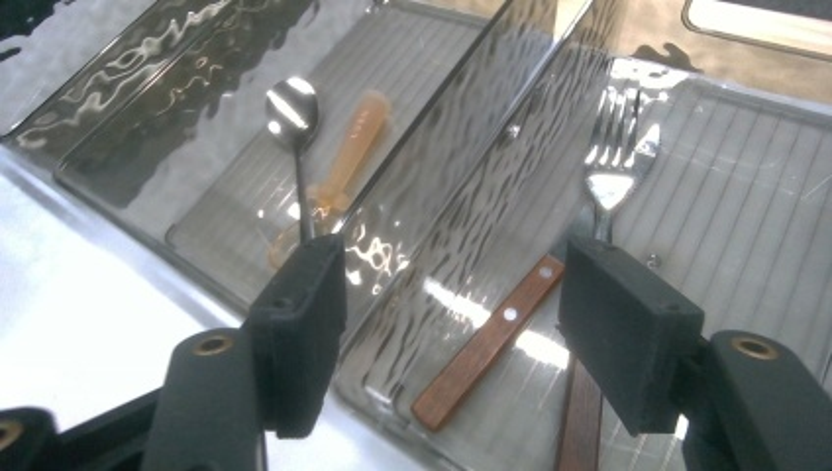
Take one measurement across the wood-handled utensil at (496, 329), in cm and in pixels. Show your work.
True size: about 13.5 cm
Edges: (420, 423), (590, 216)
Apparent size = sqrt((590 - 420)^2 + (423 - 216)^2) = 268 px
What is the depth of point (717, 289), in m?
0.200
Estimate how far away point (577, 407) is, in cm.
18.6
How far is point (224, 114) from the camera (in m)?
0.272
